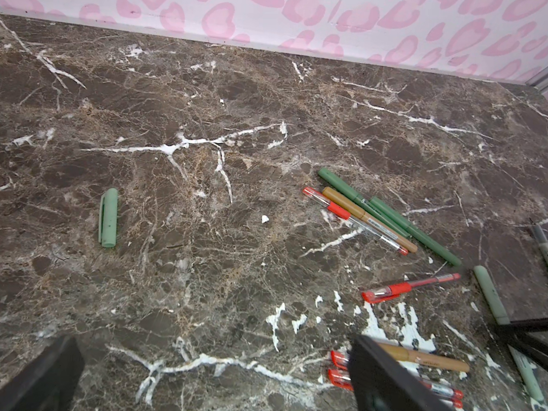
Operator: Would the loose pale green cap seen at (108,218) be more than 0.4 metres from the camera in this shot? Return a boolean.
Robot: False
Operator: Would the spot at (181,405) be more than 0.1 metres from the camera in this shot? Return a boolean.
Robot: True
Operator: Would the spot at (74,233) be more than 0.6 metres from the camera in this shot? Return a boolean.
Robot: False
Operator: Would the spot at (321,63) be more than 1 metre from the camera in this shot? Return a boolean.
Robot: False
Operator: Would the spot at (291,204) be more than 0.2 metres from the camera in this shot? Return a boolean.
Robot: True
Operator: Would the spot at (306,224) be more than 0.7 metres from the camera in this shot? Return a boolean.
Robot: False
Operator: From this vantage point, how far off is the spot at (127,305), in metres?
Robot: 0.251 metres.
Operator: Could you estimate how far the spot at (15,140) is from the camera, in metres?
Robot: 0.256 metres.
